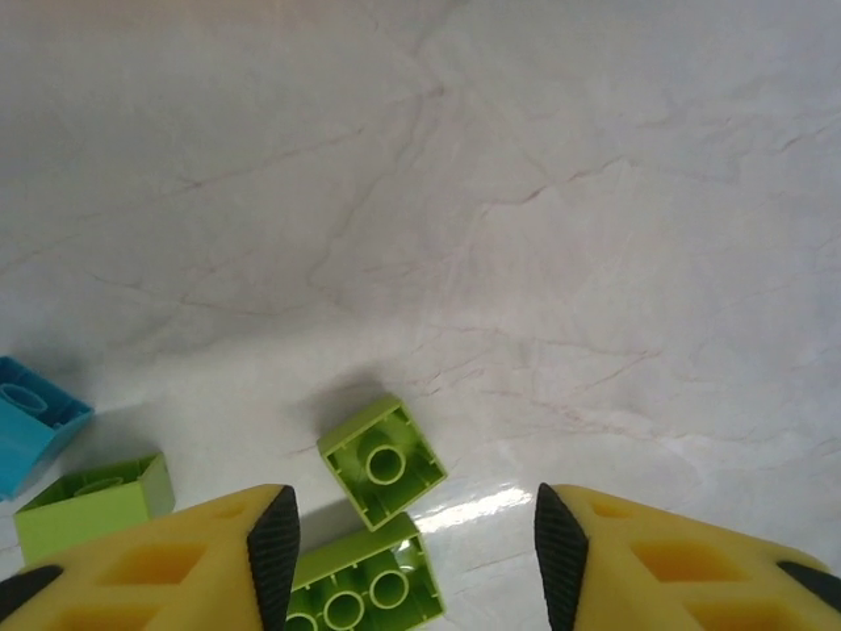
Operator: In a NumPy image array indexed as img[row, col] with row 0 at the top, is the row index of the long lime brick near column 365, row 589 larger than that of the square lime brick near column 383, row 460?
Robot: yes
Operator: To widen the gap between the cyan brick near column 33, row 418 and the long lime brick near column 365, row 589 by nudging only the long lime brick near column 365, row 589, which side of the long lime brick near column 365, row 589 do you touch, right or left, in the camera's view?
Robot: left
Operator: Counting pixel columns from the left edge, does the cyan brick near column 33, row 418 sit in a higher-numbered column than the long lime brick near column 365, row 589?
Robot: no
